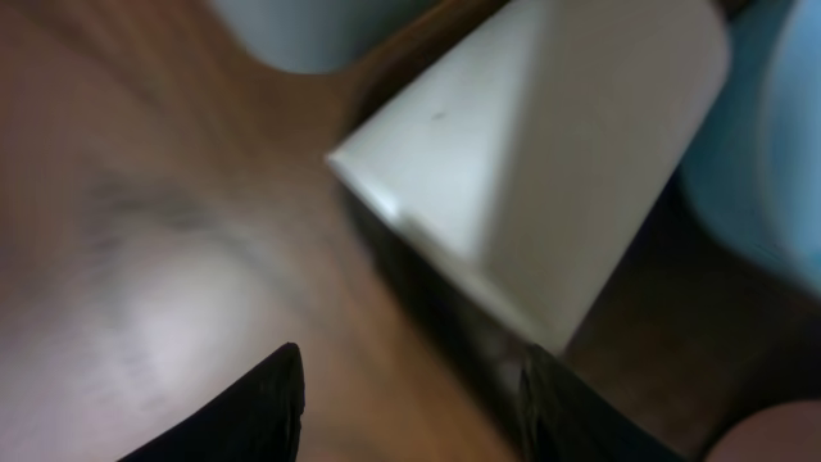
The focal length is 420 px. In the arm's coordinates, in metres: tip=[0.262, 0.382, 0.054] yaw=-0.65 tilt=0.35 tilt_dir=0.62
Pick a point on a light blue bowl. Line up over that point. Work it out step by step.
Light blue bowl: pixel (751, 164)
Spot straight below the gripper: (389, 304)
Gap right in the image ≈ 0.103 m
Gap up in the image ≈ 0.052 m
Image right, in the arm's axes = (cos(yaw), sin(yaw)) = (cos(-0.65), sin(-0.65)) = (0.796, -0.605)
Image up, in the arm's axes = (-sin(yaw), cos(yaw)) = (0.605, 0.796)
Move = gap right × image right + gap up × image up = 0.103 × (0.796, -0.605) + 0.052 × (0.605, 0.796) = (0.113, -0.021) m
New position = tip + move = (0.262, 0.382) + (0.113, -0.021) = (0.375, 0.361) m
Length of the move = √(0.113² + (-0.021)²) = 0.115 m
Lined up to begin with (within 0.02 m)? 0.115 ≥ 0.02, so no
